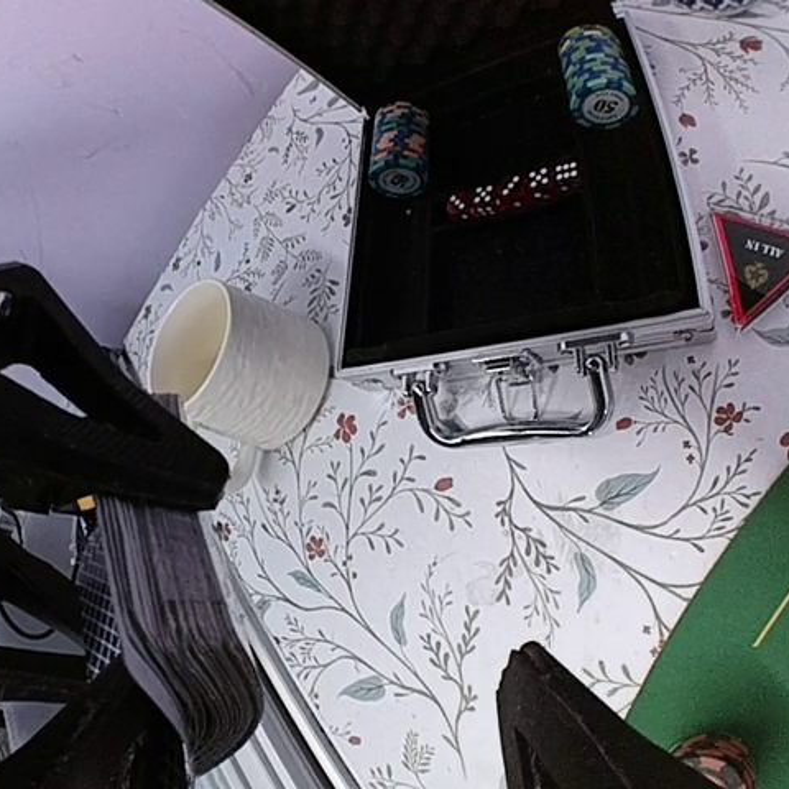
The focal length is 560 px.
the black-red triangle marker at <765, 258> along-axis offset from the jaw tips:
140 millimeters
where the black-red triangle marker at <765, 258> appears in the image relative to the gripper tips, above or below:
above
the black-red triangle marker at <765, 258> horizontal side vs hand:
right
